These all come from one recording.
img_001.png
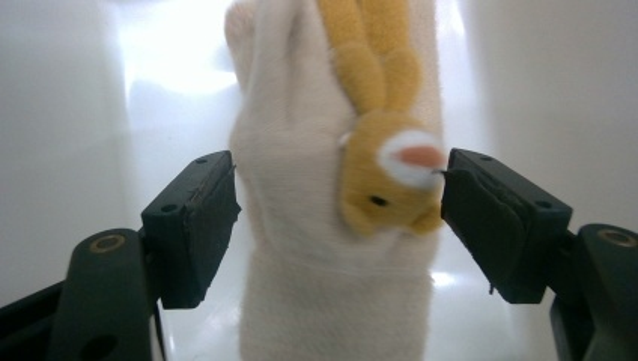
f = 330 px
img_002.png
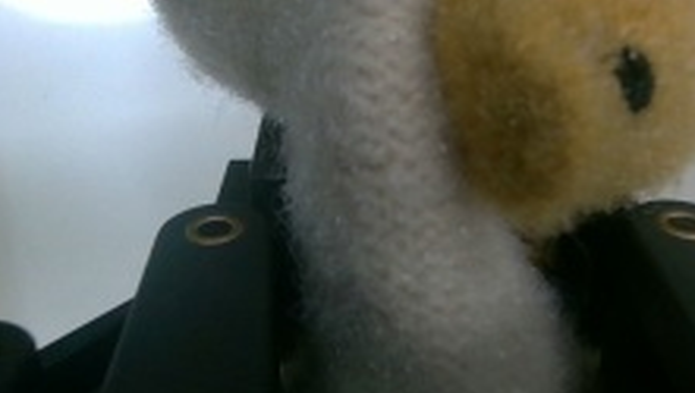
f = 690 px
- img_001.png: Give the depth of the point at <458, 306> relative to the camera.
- approximately 17.1 centimeters
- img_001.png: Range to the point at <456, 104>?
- approximately 17.2 centimeters
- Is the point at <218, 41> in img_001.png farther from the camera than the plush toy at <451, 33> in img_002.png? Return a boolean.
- true
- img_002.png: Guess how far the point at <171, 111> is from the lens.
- approximately 21.4 centimeters
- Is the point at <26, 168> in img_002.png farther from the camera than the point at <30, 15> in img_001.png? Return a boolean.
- true
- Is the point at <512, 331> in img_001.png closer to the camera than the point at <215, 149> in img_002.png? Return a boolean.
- true
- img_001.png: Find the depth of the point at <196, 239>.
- approximately 7.4 centimeters
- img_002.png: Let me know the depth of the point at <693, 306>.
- approximately 6.5 centimeters
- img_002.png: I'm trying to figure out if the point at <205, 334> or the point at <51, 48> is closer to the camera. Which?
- the point at <205, 334>
